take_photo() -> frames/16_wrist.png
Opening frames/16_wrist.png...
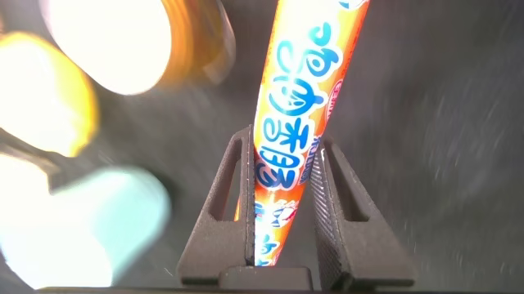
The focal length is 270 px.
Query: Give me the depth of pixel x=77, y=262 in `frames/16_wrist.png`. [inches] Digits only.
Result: 7.5
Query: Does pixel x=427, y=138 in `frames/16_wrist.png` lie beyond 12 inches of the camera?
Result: No
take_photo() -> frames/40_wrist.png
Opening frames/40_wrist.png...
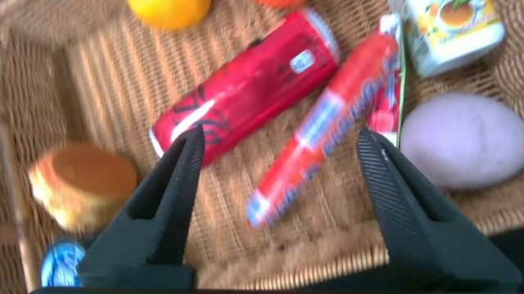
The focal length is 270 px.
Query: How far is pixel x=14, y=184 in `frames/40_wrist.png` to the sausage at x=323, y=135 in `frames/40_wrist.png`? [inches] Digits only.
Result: 10.4
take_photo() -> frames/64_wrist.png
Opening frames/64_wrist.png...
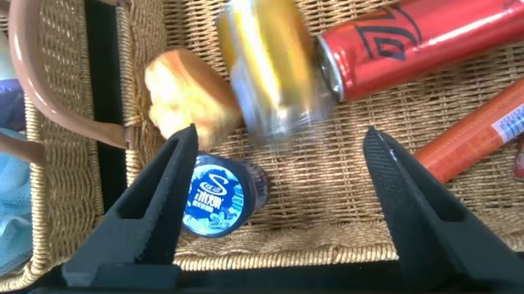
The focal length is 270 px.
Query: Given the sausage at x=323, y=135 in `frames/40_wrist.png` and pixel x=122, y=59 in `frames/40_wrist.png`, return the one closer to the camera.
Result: sausage at x=323, y=135 in `frames/40_wrist.png`
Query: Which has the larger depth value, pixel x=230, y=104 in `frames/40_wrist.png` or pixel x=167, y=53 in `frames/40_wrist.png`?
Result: pixel x=167, y=53 in `frames/40_wrist.png`
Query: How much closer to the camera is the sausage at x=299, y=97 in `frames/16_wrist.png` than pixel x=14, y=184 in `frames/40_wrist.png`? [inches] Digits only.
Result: 5.2
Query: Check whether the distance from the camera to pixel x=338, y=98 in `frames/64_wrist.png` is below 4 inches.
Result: No
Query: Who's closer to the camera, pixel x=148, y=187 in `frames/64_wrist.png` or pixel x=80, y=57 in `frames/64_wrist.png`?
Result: pixel x=148, y=187 in `frames/64_wrist.png`
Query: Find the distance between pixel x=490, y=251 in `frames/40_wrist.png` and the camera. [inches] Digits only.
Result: 2.8
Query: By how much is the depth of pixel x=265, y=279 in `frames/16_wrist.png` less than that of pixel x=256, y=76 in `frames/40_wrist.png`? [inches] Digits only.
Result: 4.8
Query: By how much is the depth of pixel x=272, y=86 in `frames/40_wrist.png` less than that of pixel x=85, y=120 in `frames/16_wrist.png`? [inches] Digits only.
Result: 1.5
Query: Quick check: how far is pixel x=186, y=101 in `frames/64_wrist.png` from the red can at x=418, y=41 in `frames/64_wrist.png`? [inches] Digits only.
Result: 6.2
